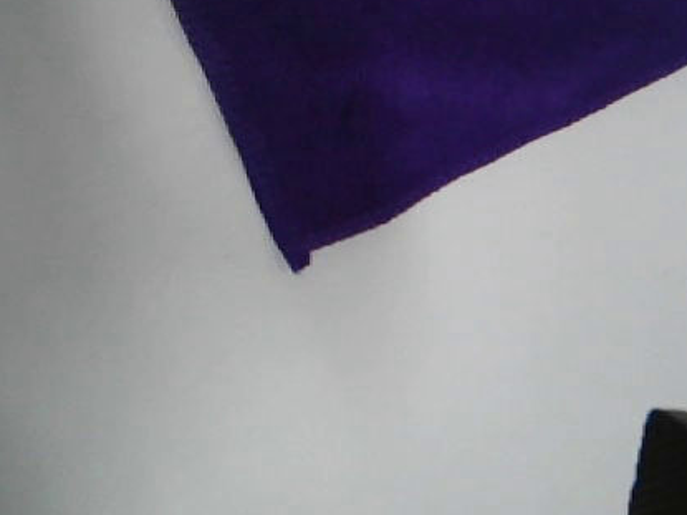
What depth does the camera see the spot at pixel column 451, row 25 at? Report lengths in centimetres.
20.4 centimetres
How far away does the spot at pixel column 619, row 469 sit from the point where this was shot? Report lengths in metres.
0.256 metres
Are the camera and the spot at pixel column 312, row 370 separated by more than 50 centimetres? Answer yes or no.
no
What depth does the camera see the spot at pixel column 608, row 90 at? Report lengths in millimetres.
228 millimetres
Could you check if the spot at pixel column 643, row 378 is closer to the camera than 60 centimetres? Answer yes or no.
yes
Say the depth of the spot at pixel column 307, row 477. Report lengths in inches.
8.2 inches
